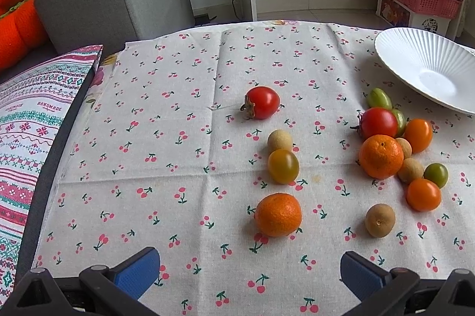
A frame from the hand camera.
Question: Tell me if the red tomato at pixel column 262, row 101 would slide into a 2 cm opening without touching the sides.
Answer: No.

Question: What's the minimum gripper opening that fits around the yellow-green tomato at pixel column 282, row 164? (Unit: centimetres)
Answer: 2.7 cm

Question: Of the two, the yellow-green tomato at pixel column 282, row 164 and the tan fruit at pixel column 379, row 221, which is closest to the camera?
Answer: The tan fruit is nearer.

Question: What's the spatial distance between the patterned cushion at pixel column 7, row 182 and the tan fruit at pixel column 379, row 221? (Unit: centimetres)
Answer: Looks like 38.4 cm.

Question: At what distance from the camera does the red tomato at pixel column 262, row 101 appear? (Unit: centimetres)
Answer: I'd estimate 29.3 cm.

